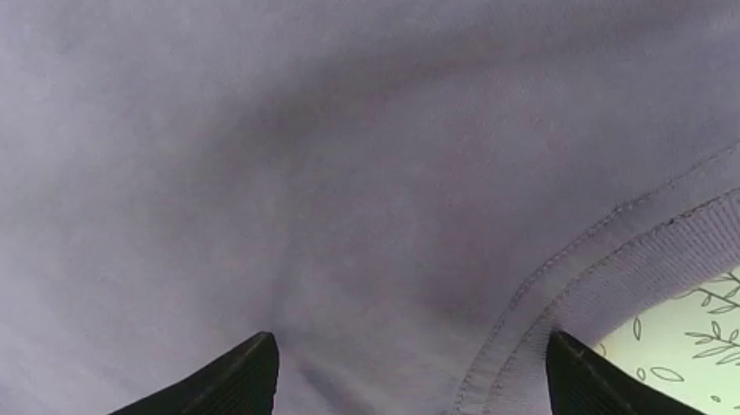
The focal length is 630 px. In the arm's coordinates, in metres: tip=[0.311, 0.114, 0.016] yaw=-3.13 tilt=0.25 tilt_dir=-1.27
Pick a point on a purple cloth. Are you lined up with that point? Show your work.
Purple cloth: pixel (409, 126)
Spot straight below the gripper: (410, 344)
Offset right in the picture ≈ 0.000 m
Offset up in the picture ≈ 0.055 m
Picture right, in the arm's axes = (cos(yaw), sin(yaw)) = (cos(-3.13), sin(-3.13)) = (-1.000, -0.012)
Picture up, in the arm's axes = (-sin(yaw), cos(yaw)) = (0.012, -1.000)
Move = offset right · picture right + offset up · picture up = 0.000 · (-1.000, -0.012) + 0.055 · (0.012, -1.000) = (0.001, -0.055) m
Target = tip + move = (0.311, 0.114) + (0.001, -0.055) = (0.312, 0.059) m
Distance to move = √(0.001² + (-0.055)²) = 0.055 m
Lined up (within 0.02 m)? 0.055 ≥ 0.02, so no
